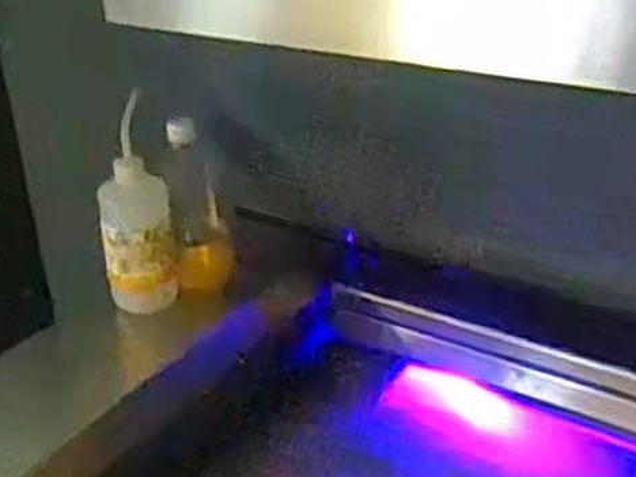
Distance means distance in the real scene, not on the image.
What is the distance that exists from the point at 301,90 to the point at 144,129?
0.617ft

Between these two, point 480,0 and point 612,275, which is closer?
point 612,275

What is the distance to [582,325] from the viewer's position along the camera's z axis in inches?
46.81

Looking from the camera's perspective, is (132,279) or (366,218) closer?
(132,279)

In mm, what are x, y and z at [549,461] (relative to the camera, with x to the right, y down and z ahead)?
(281, 274, 1205)

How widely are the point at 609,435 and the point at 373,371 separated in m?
0.29

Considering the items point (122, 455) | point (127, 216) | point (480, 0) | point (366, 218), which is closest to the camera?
point (122, 455)

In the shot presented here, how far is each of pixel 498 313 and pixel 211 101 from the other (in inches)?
17.34

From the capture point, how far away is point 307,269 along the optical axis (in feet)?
3.76

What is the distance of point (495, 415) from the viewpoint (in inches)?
47.94

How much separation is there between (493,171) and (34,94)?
69.3 centimetres

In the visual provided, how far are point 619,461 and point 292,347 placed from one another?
41.0 centimetres

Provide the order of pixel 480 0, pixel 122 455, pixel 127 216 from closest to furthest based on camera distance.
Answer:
pixel 122 455, pixel 127 216, pixel 480 0

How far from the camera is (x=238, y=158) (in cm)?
105.9

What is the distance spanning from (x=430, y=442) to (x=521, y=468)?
11.4 cm

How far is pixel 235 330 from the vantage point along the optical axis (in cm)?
96.5

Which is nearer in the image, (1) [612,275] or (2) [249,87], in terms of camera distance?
(2) [249,87]

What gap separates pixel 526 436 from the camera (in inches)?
47.98

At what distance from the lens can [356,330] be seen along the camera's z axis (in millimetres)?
1189

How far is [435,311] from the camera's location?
1.20m

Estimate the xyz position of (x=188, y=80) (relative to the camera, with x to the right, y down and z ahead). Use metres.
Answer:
(-0.141, -0.170, 1.040)

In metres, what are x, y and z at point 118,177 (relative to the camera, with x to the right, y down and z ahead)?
(-0.208, -0.064, 0.994)

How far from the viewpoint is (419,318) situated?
1201mm
